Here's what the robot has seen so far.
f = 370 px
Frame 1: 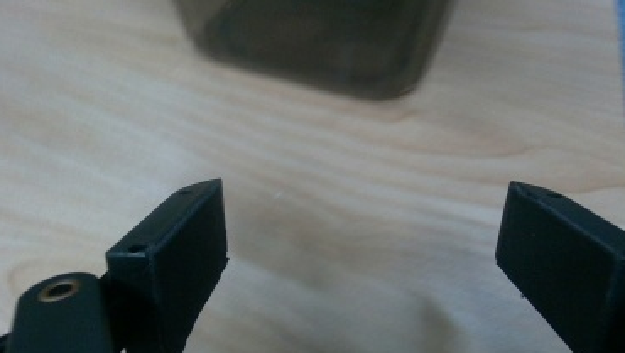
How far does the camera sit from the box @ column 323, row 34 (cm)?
Judging by eye, the box @ column 323, row 34 is 20.5 centimeters from the camera.
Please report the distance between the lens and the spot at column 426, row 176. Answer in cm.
The spot at column 426, row 176 is at a depth of 14.6 centimeters.
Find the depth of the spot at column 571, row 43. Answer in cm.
The spot at column 571, row 43 has a depth from the camera of 20.1 centimeters.
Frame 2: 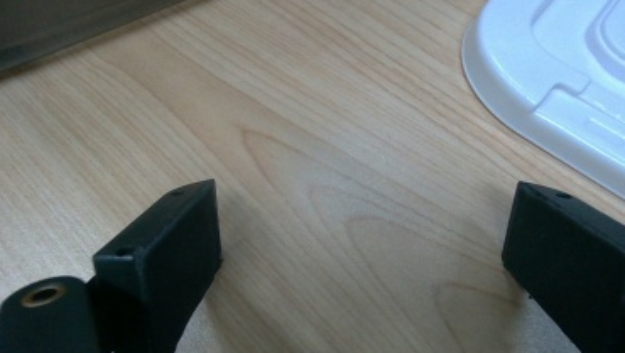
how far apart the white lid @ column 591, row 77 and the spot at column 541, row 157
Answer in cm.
Going straight from the white lid @ column 591, row 77 to the spot at column 541, row 157 covers 3.5 centimeters.
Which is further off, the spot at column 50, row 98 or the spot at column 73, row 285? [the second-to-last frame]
Of the spot at column 50, row 98 and the spot at column 73, row 285, the more remote from the camera is the spot at column 50, row 98.
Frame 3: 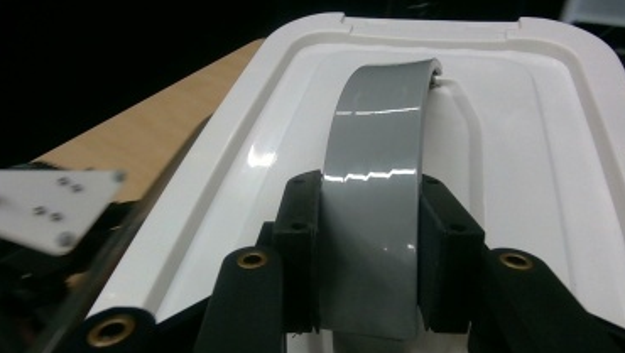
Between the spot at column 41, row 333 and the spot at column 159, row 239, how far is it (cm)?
The spot at column 41, row 333 lies at a distance from the spot at column 159, row 239 of about 10.3 centimeters.
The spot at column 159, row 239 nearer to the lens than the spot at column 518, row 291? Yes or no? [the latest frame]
no
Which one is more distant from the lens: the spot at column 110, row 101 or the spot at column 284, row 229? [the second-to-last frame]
Between the spot at column 110, row 101 and the spot at column 284, row 229, the one lying at greater depth is the spot at column 110, row 101.
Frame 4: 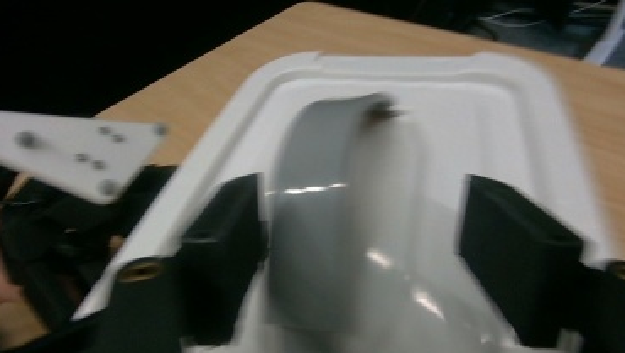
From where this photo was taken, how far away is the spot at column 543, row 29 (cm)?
From the viewpoint of this photo, the spot at column 543, row 29 is 173.7 centimeters away.
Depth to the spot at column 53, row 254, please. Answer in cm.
From where the picture was taken, the spot at column 53, row 254 is about 18.9 centimeters away.
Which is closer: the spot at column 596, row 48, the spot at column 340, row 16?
Looking at the spot at column 596, row 48 and the spot at column 340, row 16, what sits nearer the lens is the spot at column 340, row 16.
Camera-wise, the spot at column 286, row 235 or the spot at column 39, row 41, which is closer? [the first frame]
Measured from the camera, the closer of the spot at column 286, row 235 and the spot at column 39, row 41 is the spot at column 286, row 235.
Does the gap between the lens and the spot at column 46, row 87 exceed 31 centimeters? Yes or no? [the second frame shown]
no
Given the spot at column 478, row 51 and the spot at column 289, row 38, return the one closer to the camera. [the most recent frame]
Between the spot at column 478, row 51 and the spot at column 289, row 38, the one closer to the camera is the spot at column 478, row 51.
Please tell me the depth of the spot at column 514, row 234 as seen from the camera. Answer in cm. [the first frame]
Looking through the camera, the spot at column 514, row 234 is about 8.7 centimeters away.
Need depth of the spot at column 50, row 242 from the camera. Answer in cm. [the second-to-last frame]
The spot at column 50, row 242 is at a depth of 17.8 centimeters.
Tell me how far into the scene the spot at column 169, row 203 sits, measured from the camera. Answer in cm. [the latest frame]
In camera coordinates, the spot at column 169, row 203 has a depth of 25.3 centimeters.
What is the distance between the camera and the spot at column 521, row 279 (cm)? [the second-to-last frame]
The spot at column 521, row 279 lies at roughly 6.4 centimeters from the camera.
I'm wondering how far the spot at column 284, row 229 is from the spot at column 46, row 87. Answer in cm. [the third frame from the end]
In the real scene, the spot at column 46, row 87 and the spot at column 284, row 229 are separated by 10.4 centimeters, point to point.
